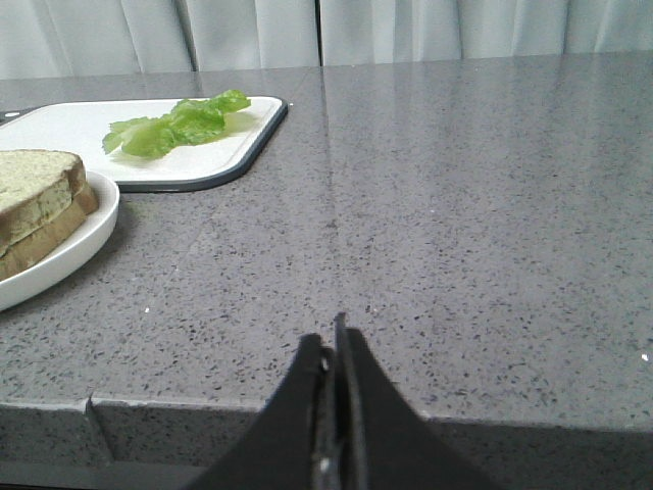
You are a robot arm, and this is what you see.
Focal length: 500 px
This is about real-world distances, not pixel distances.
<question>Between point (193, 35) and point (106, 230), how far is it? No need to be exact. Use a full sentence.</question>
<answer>Measured in 3D, the distance from point (106, 230) to point (193, 35) is 52 centimeters.</answer>
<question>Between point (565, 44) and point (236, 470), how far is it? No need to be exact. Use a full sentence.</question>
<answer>Measured in 3D, the distance from point (236, 470) to point (565, 44) is 76 centimeters.</answer>
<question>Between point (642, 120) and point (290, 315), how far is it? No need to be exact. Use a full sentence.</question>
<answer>Measured in 3D, the distance from point (290, 315) to point (642, 120) is 38 centimeters.</answer>
